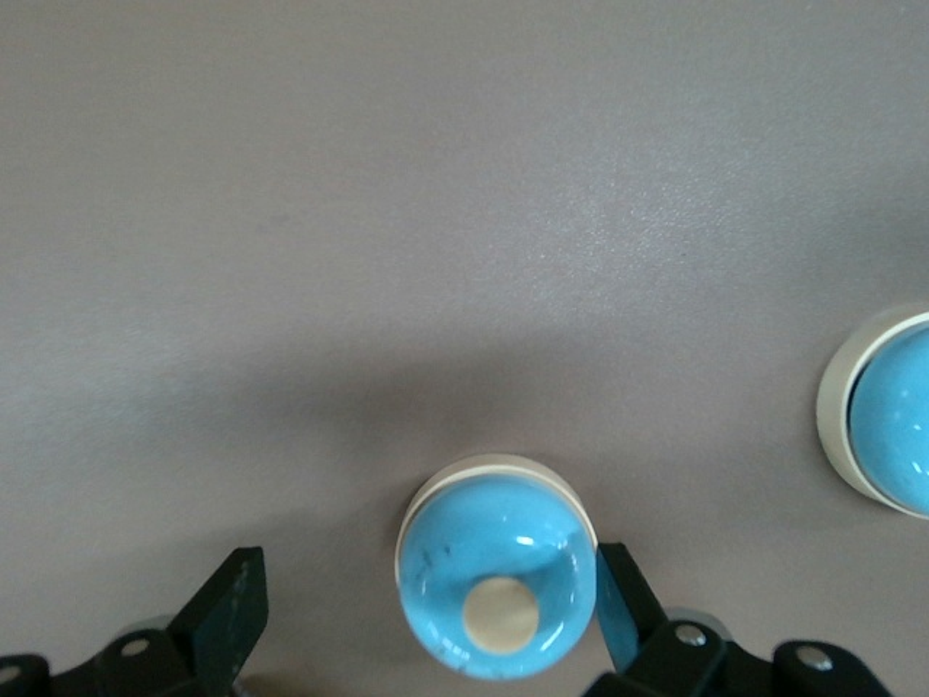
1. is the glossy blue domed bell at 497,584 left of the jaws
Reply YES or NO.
NO.
